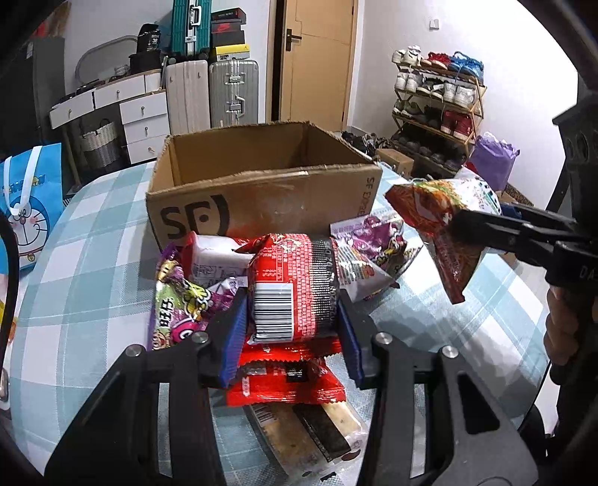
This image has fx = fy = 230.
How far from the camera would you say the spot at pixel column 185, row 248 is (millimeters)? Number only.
185

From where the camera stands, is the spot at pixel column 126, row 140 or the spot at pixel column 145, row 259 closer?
spot at pixel column 145, row 259

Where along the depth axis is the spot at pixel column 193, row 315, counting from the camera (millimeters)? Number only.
152

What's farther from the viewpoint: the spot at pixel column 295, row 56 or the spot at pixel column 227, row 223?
spot at pixel column 295, row 56

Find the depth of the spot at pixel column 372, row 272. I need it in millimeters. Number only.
187

